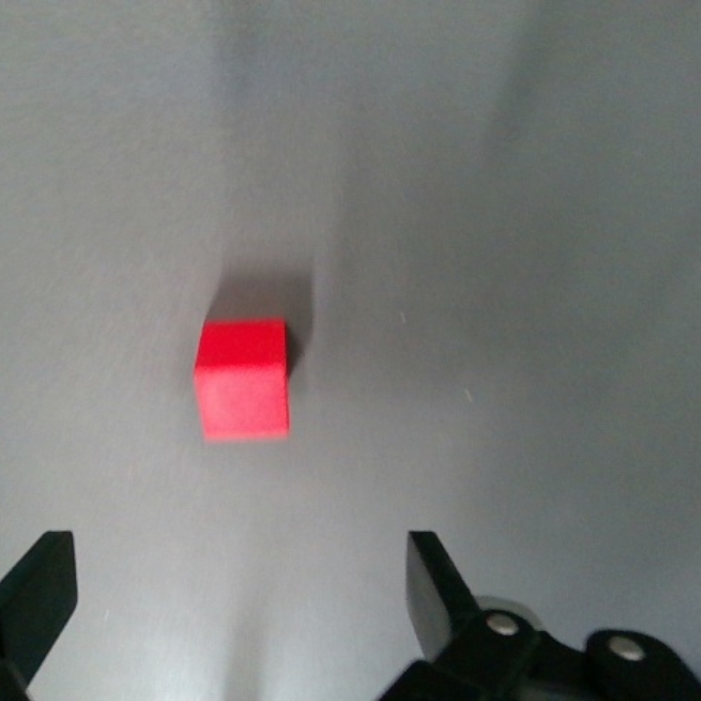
Teleop here, how wide is the red cube so I can set the jaws?
1: 1.6 cm 2: 3.4 cm
2
What size is the red cube along its longest edge?
1: 4.9 cm 2: 2.6 cm
1
How far does the camera sit from the red cube?
1: 21.1 cm 2: 37.1 cm 3: 65.2 cm
1
